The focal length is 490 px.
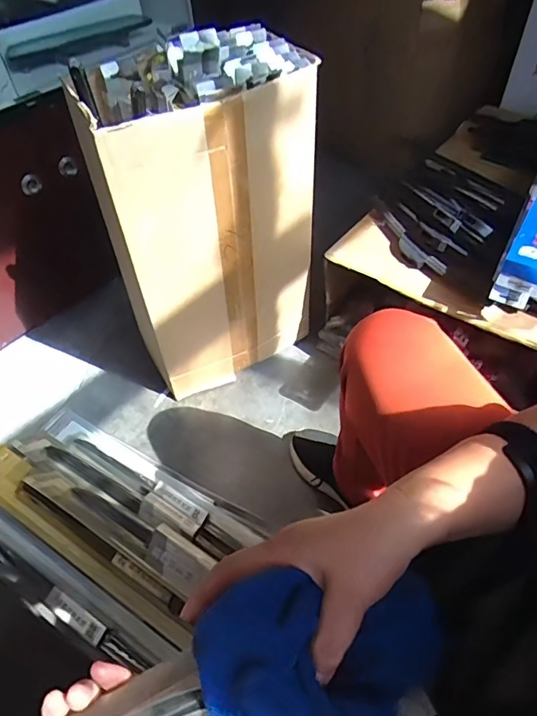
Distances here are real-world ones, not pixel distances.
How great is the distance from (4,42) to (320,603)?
1171 mm

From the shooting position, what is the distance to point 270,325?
3.290ft

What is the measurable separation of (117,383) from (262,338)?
12.97 inches

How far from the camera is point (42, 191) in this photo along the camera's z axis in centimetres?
102.6

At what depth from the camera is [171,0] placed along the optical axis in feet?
3.57

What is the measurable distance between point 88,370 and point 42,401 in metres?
0.11

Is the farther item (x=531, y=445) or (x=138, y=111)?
(x=138, y=111)

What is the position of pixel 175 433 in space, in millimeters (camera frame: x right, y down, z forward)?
(-186, 151, 974)

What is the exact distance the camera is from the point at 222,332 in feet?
3.06

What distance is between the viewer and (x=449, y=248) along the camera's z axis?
837 millimetres

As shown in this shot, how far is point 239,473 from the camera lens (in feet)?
3.03

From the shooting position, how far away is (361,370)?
48.1 centimetres

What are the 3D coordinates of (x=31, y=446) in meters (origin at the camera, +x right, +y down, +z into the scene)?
(-0.407, 0.152, 0.840)

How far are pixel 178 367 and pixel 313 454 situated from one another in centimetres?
30.6

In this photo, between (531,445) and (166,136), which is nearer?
(531,445)

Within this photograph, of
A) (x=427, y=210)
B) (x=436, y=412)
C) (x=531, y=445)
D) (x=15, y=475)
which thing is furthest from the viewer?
(x=427, y=210)

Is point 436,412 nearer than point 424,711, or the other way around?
point 424,711

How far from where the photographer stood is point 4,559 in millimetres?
705

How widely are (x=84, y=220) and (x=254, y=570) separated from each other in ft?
3.30

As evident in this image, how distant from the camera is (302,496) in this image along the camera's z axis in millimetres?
868

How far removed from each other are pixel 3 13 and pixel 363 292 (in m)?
0.95

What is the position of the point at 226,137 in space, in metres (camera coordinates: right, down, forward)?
(-0.058, -0.302, 0.669)

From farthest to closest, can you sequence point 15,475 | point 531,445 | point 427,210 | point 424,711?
point 427,210, point 15,475, point 531,445, point 424,711
